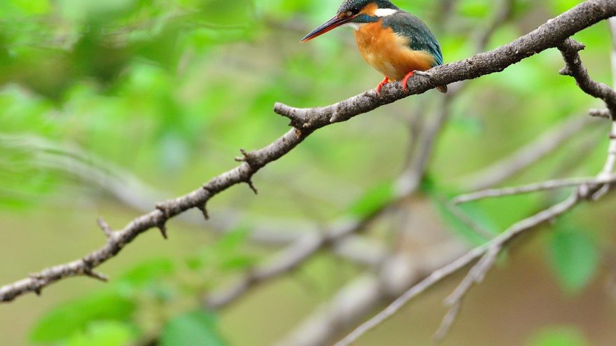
Find the depth of the point at (408, 47). In inches, please.
Answer: 33.0
The point at (29, 81) and the kingfisher: which of them is farther from the lens?
Answer: point at (29, 81)
How far back from the lens is the point at (359, 10) in inches?
Answer: 34.1
From this vantage point, how far off is the point at (57, 56) in inches?
Answer: 38.4
